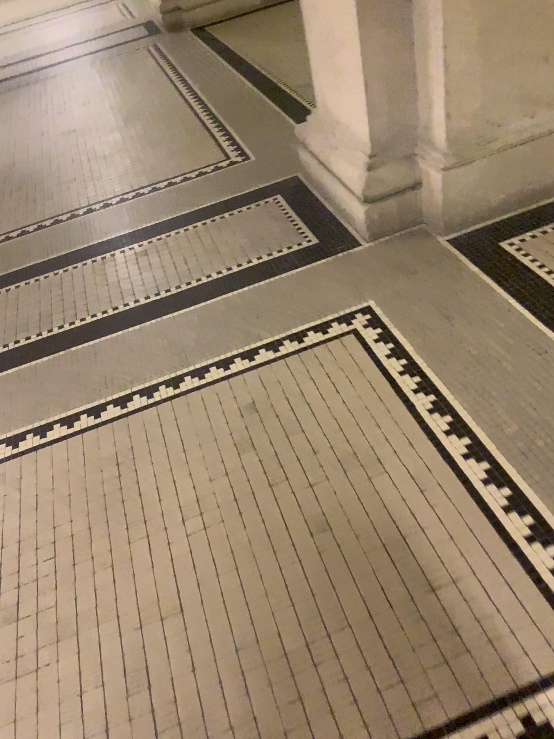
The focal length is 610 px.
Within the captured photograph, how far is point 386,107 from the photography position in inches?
78.8

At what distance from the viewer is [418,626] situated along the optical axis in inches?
45.4

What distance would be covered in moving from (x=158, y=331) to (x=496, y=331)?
1.06 metres

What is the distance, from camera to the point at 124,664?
1214 mm

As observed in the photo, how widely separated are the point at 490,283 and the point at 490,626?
3.56ft

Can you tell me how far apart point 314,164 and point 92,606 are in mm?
1802

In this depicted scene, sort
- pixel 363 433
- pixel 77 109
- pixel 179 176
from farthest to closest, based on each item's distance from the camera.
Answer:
pixel 77 109 > pixel 179 176 > pixel 363 433

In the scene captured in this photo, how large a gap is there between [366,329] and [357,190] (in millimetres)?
655

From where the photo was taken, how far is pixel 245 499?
4.78 feet

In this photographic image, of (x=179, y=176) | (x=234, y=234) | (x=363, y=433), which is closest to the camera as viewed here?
(x=363, y=433)

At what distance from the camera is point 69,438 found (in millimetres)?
1741

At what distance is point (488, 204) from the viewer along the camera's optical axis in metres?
2.12

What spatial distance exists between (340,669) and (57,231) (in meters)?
2.37

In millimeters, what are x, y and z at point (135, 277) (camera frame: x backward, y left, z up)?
(-2367, 541, 326)

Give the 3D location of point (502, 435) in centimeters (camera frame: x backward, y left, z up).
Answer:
(-143, -53, -17)

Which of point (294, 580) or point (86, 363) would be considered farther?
point (86, 363)

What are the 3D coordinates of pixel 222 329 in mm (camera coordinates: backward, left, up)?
(-1990, 173, 106)

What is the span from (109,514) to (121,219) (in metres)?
1.67

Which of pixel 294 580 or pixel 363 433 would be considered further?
pixel 363 433

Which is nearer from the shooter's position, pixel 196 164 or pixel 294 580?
pixel 294 580

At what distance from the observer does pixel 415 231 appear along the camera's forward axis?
7.17 ft

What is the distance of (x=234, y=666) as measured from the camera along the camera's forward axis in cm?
116

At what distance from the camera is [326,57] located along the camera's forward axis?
2133 millimetres
